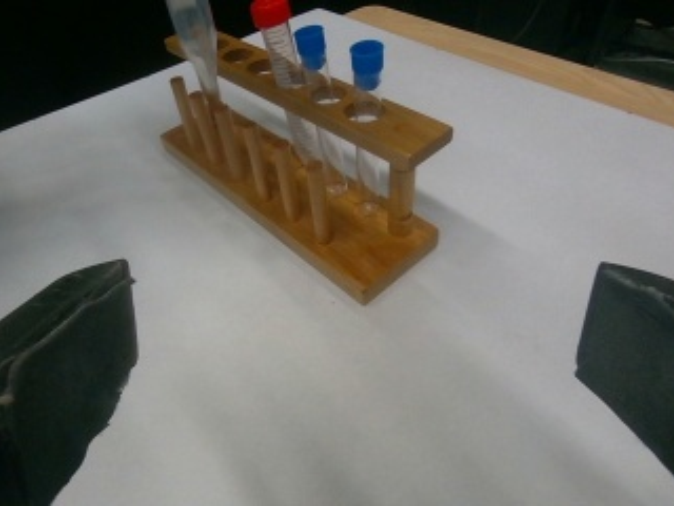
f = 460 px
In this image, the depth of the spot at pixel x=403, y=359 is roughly 241mm.
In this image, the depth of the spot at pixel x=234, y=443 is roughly 213mm.
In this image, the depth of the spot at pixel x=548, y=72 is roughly 481mm.
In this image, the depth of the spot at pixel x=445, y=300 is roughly 266mm.
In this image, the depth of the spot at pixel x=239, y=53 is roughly 318mm.
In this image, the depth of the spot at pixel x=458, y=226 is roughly 307mm.
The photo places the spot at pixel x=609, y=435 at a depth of 210mm.
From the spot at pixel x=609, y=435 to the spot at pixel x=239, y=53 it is 311mm.
